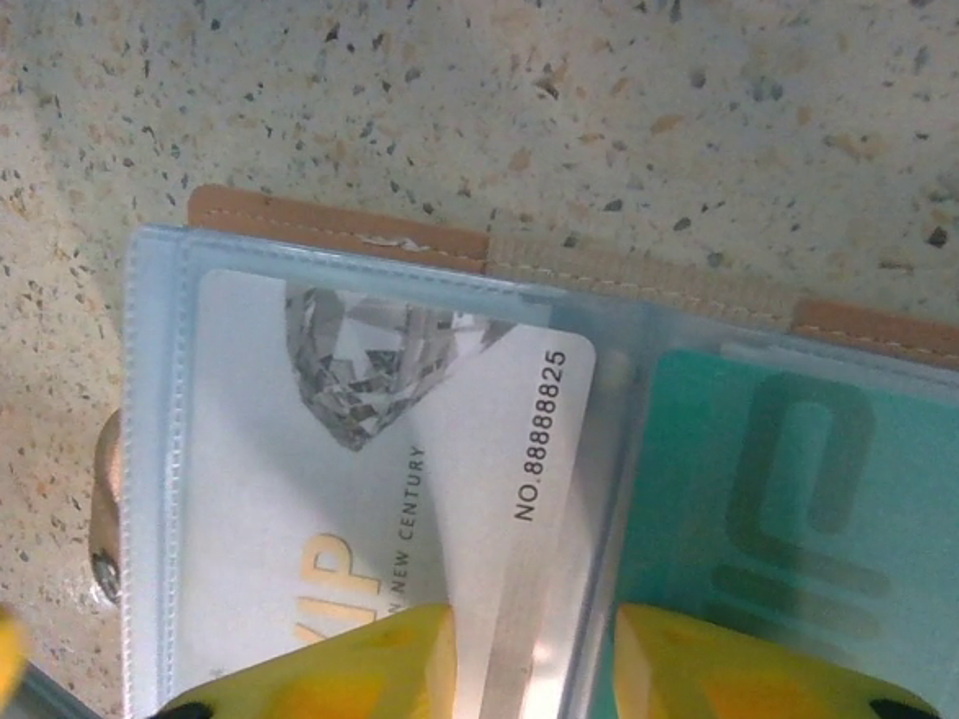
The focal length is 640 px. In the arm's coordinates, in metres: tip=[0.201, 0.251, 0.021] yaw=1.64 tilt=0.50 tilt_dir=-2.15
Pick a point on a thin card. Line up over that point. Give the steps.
Thin card: pixel (379, 442)
Where the gripper would land: (534, 636)
Error right in the picture ≈ -0.020 m
Error up in the picture ≈ 0.028 m
Picture right, in the arm's axes = (cos(yaw), sin(yaw)) = (cos(1.64), sin(1.64)) = (-0.069, 0.998)
Picture up, in the arm's axes = (-sin(yaw), cos(yaw)) = (-0.998, -0.069)
Move = error right · picture right + error up · picture up = -0.020 · (-0.069, 0.998) + 0.028 · (-0.998, -0.069) = (-0.027, -0.022) m
Goal = tip + move = (0.201, 0.251) + (-0.027, -0.022) = (0.174, 0.229) m
Distance to move = √((-0.027)² + (-0.022)²) = 0.035 m
Already lined up (within 0.02 m)? 0.035 ≥ 0.02, so no
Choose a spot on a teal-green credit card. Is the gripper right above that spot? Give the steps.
Teal-green credit card: pixel (858, 526)
Where the gripper would land: (534, 636)
Error right in the picture ≈ 0.041 m
Error up in the picture ≈ 0.021 m
Picture right, in the arm's axes = (cos(yaw), sin(yaw)) = (cos(1.64), sin(1.64)) = (-0.069, 0.998)
Picture up, in the arm's axes = (-sin(yaw), cos(yaw)) = (-0.998, -0.069)
Move = error right · picture right + error up · picture up = 0.041 · (-0.069, 0.998) + 0.021 · (-0.998, -0.069) = (-0.024, 0.039) m
Goal = tip + move = (0.201, 0.251) + (-0.024, 0.039) = (0.177, 0.290) m
Distance to move = √((-0.024)² + 0.039²) = 0.046 m
Lined up (within 0.02 m)? 0.046 ≥ 0.02, so no
